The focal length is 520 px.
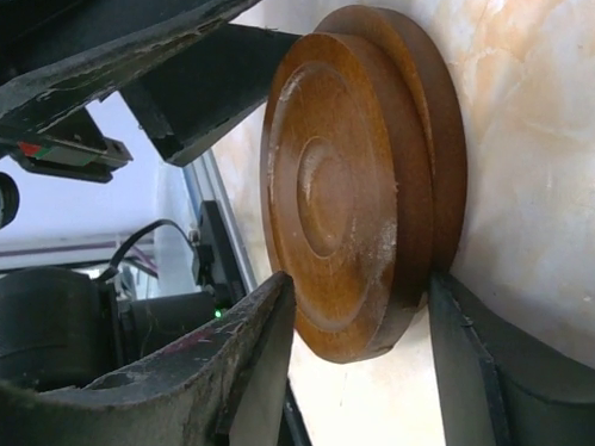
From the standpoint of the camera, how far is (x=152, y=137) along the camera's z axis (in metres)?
0.225

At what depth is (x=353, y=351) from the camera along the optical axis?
0.161 m

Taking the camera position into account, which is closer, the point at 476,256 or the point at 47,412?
the point at 47,412

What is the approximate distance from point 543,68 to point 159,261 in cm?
61.1

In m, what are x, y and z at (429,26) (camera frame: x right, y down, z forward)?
(0.038, -0.057, 0.143)

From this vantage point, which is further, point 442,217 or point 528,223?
point 442,217

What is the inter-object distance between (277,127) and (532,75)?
11.2 cm

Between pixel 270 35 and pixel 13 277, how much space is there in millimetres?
201

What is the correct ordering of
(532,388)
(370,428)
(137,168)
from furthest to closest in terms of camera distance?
(137,168)
(370,428)
(532,388)

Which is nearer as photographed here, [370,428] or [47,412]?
[47,412]

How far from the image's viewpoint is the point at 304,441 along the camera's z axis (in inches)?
10.71

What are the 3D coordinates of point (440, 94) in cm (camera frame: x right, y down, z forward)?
(3.8, -3.4, 13.2)

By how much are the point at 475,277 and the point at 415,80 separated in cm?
5.5

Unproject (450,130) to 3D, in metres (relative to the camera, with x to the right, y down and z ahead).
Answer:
(0.040, -0.024, 0.131)

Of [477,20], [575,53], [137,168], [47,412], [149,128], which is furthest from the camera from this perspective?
[137,168]

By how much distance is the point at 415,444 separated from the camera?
17.2cm

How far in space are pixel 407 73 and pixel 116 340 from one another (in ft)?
0.803

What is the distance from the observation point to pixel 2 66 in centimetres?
13.5

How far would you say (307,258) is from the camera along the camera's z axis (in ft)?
0.623

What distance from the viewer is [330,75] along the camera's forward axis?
0.521ft

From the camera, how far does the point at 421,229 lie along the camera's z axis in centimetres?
13.3

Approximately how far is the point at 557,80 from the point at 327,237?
9.3 centimetres

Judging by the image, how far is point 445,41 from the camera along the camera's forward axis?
137 mm
